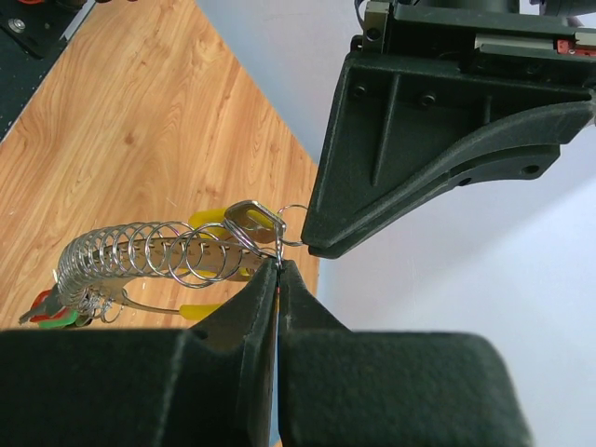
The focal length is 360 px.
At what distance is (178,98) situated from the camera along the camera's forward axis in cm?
59.1

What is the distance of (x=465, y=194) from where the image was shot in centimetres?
88.9

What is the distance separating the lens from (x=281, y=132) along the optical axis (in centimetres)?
89.5

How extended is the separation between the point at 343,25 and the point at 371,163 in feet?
2.32

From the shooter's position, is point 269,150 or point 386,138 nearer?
point 386,138

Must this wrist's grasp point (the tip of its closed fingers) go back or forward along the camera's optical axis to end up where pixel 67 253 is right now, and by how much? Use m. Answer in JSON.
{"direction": "forward", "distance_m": 0.019}

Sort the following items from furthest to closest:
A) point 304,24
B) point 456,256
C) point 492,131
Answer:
point 456,256 → point 304,24 → point 492,131

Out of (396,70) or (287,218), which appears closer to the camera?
(396,70)

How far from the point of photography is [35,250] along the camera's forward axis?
37.1 centimetres

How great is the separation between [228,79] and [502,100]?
0.67m

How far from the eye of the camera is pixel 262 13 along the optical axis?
739 millimetres

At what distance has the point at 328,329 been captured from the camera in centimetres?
7.8

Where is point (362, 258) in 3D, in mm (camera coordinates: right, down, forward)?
(175, 96, 941)

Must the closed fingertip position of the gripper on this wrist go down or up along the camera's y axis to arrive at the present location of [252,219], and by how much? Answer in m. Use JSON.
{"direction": "up", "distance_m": 0.020}

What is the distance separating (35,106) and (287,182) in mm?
555

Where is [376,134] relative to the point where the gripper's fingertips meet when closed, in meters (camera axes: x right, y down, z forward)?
(0.042, -0.057, 0.008)

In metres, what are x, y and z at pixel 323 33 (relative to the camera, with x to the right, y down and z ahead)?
(0.060, -0.399, 0.763)

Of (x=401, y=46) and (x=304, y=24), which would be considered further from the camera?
(x=304, y=24)

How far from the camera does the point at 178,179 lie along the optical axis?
0.56 metres

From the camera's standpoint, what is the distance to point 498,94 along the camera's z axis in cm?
14.6

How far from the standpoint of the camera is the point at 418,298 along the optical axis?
2.700 feet

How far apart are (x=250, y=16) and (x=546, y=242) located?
2.543 feet

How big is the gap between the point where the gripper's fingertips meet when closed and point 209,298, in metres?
0.47

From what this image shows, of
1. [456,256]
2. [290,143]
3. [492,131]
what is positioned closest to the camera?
[492,131]

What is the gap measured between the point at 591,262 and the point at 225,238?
32.31 inches

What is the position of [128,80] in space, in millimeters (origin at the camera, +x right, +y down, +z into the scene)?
(-235, -199, 509)

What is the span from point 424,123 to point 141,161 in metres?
0.45
